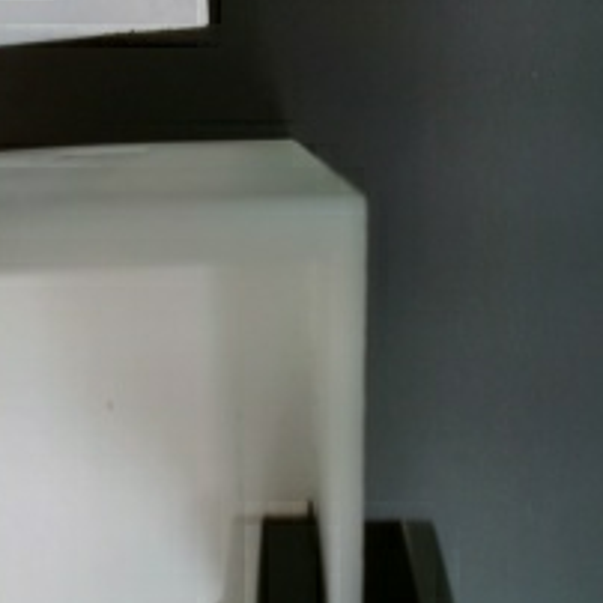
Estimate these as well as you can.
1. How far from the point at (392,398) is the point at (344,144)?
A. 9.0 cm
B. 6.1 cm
B
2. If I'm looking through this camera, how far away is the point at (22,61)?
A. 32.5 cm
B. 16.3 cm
B
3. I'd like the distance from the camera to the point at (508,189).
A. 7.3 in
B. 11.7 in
A
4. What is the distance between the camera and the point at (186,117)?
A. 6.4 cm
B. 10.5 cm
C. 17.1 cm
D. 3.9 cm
C
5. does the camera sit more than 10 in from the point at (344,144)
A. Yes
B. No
B
